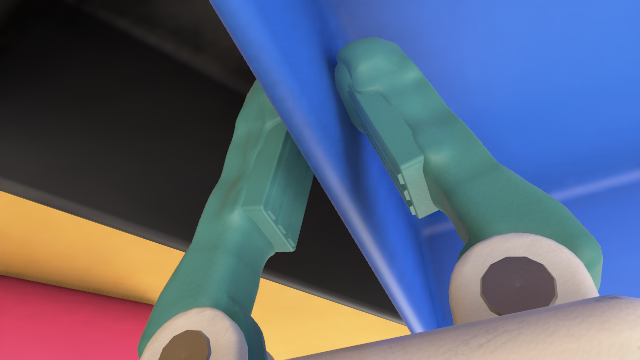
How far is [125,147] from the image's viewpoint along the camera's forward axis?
21.6 centimetres

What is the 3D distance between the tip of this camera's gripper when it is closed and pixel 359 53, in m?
0.019

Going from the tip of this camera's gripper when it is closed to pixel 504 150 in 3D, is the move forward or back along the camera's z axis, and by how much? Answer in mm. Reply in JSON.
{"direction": "forward", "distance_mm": 45}

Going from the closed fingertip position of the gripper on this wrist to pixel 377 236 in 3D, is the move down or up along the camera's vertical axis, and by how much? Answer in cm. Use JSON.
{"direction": "down", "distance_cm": 3.5}

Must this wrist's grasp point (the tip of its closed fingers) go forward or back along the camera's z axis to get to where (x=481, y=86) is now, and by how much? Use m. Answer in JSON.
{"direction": "forward", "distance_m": 0.024}

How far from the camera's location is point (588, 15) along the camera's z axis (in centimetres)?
13.0

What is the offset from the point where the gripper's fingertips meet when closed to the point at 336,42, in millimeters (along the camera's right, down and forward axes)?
(2, -14, 8)

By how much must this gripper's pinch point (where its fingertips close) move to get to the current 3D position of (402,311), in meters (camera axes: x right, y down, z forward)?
(0.020, 0.059, 0.012)

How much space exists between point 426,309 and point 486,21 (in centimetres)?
8.6

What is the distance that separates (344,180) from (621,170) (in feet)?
0.433

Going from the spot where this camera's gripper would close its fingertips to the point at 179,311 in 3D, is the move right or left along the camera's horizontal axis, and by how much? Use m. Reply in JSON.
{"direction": "left", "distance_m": 0.027}

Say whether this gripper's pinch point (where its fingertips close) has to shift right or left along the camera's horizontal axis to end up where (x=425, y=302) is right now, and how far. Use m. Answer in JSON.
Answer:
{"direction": "right", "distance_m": 0.031}

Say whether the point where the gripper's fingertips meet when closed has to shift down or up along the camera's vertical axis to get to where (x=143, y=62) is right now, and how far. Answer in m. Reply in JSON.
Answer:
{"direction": "up", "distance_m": 0.040}

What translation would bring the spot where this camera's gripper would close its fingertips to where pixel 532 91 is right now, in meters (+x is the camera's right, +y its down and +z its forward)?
(0.062, -0.004, 0.027)

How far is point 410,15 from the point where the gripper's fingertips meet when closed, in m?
0.030

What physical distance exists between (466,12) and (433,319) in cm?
9.7

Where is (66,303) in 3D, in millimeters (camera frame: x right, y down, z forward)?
(-236, 115, 451)

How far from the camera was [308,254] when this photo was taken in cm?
24.9

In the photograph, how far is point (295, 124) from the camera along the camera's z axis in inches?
3.24

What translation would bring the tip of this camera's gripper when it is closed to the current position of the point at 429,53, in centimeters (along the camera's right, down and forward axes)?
(2.8, -1.3, 1.5)
